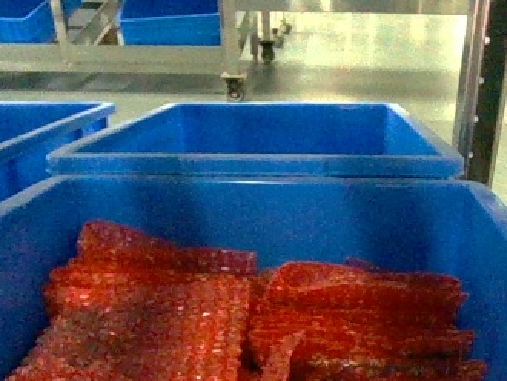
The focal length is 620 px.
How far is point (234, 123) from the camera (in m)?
0.93
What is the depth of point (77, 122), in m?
0.80
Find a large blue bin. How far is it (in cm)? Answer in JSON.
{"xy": [281, 139], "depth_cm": 94.3}
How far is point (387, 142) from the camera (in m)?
0.89
